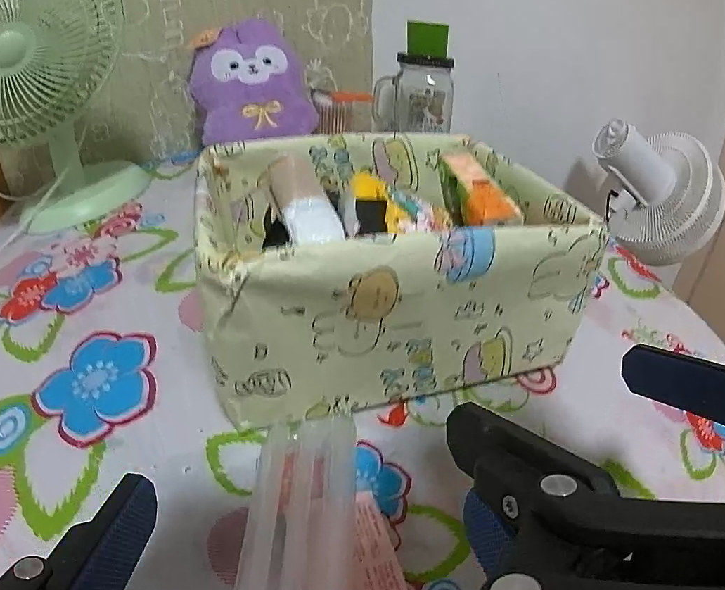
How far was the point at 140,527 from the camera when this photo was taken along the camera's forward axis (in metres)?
0.088

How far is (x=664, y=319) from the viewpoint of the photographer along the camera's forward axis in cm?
30.9

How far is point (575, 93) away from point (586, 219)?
69.0 centimetres

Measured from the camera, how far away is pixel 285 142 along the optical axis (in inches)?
10.51

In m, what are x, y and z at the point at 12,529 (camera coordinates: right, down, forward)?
(-0.168, 0.108, 0.134)

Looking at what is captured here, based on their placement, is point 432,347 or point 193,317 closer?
point 432,347

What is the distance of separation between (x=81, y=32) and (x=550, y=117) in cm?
75.6

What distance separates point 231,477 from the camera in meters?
0.179

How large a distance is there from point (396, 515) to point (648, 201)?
0.775 m

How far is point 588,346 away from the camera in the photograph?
27.1 centimetres

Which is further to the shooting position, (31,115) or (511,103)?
(511,103)

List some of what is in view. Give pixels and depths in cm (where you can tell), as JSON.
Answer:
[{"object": "purple plush", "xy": [250, 87], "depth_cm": 44.6}, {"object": "clear packet", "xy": [296, 538]}, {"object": "jar", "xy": [425, 87], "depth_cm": 49.5}, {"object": "green fan", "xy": [21, 67], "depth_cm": 24.8}, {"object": "white fan", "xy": [654, 194], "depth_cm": 65.2}, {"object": "floral tablecloth", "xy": [77, 376], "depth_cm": 22.0}]

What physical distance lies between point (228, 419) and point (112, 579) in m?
0.139

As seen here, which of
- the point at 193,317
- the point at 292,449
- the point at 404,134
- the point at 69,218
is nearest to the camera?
the point at 292,449

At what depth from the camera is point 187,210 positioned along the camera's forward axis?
403 millimetres

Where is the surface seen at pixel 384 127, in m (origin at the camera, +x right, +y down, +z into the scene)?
(0.034, -0.231, 0.564)

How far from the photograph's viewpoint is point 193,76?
45.5 centimetres

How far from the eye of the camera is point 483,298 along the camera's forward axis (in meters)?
0.186
